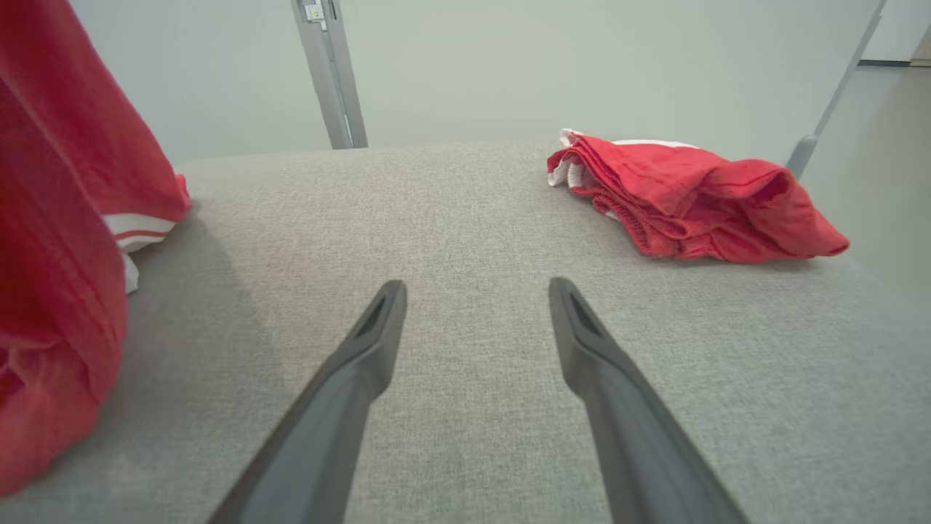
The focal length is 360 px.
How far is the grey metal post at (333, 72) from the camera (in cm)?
62.0
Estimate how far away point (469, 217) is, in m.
0.273
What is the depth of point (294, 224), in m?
0.267
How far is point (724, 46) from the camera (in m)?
0.618
